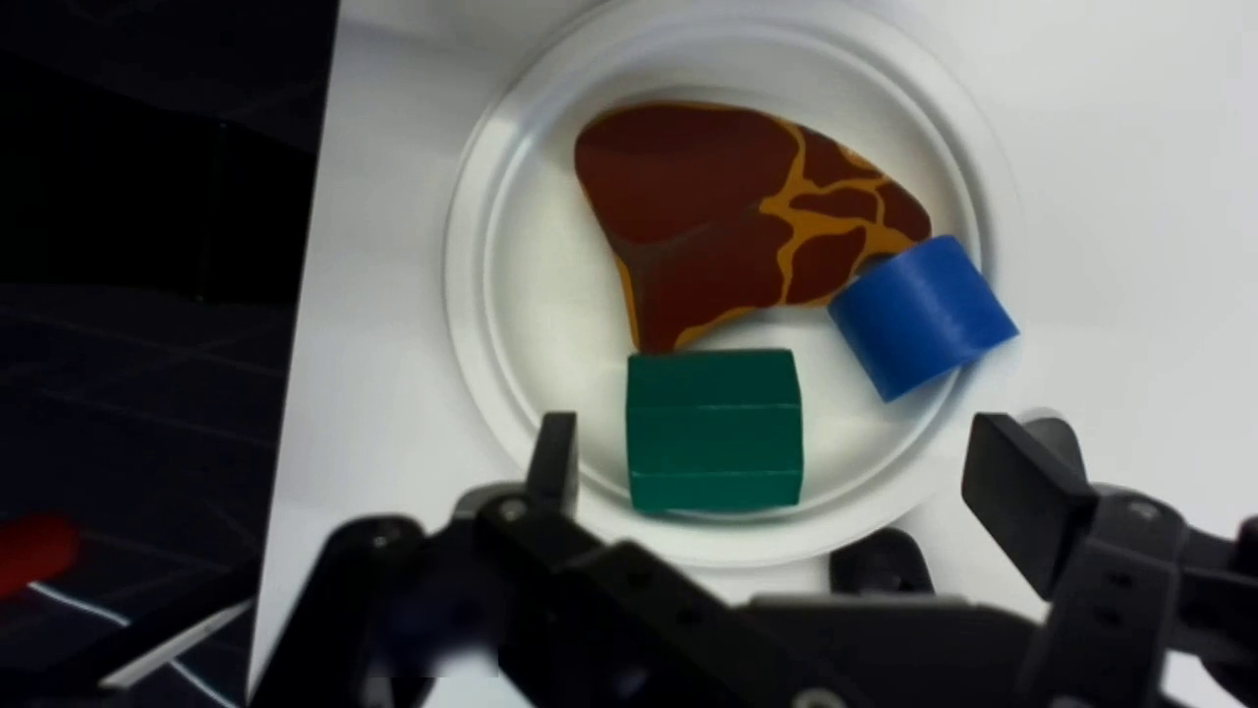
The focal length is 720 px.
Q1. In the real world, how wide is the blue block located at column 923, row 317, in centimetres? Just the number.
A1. 3.5

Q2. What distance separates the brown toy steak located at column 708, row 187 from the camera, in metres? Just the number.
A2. 0.186

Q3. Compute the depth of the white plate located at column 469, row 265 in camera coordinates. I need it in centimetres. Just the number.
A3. 19.6

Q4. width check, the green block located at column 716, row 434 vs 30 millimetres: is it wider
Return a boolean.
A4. True

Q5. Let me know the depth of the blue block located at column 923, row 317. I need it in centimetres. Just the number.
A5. 17.0

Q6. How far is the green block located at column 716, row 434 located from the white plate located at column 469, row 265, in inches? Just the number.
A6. 3.3

